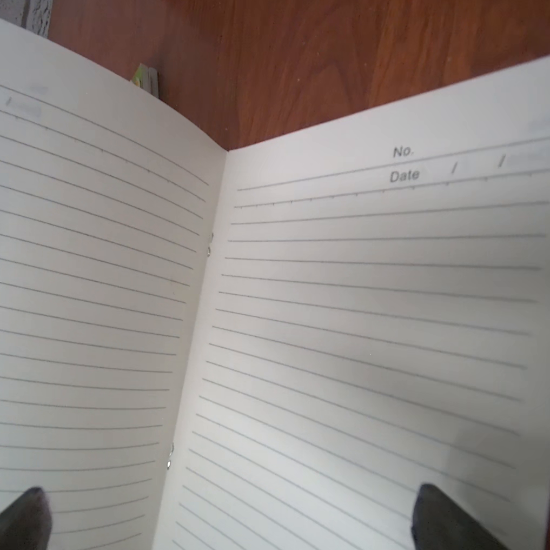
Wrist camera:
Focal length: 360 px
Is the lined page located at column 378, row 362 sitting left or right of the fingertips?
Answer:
right
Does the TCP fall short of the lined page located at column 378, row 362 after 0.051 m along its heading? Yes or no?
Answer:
no
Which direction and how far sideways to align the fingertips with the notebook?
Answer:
left 0.025 m
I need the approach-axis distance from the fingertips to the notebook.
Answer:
0.101 m
